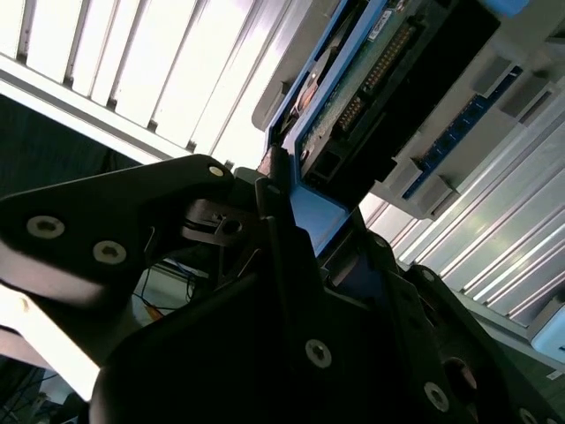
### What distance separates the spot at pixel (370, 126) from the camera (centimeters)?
approx. 11.6cm

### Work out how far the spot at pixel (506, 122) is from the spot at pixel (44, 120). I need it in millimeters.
approx. 1360mm

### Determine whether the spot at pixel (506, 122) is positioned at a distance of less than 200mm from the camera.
no

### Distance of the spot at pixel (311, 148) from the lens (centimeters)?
approx. 13.8cm

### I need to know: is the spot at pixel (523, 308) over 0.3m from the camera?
yes

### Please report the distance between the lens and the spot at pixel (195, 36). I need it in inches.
approx. 11.3in

